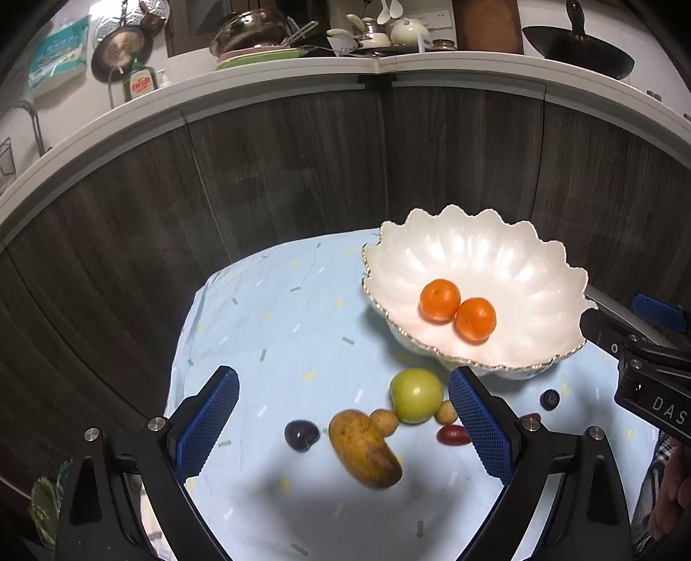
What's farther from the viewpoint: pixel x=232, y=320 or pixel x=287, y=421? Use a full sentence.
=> From the camera's viewpoint, the farther of pixel x=232, y=320 and pixel x=287, y=421 is pixel x=232, y=320.
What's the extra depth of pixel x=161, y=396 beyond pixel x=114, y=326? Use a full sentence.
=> From the camera, pixel x=161, y=396 is more distant than pixel x=114, y=326 by 12.2 centimetres.
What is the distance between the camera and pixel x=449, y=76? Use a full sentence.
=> From the viewpoint of this photo, pixel x=449, y=76 is 38.8 centimetres away.
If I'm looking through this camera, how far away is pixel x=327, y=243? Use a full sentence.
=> In this image, the depth of pixel x=327, y=243 is roughly 46.7 centimetres.
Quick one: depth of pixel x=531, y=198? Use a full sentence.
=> Measured from the camera, pixel x=531, y=198 is 40.4 centimetres away.
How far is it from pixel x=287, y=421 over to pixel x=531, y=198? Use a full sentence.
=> The estimated distance from pixel x=531, y=198 to pixel x=287, y=421 is 53.4 centimetres.
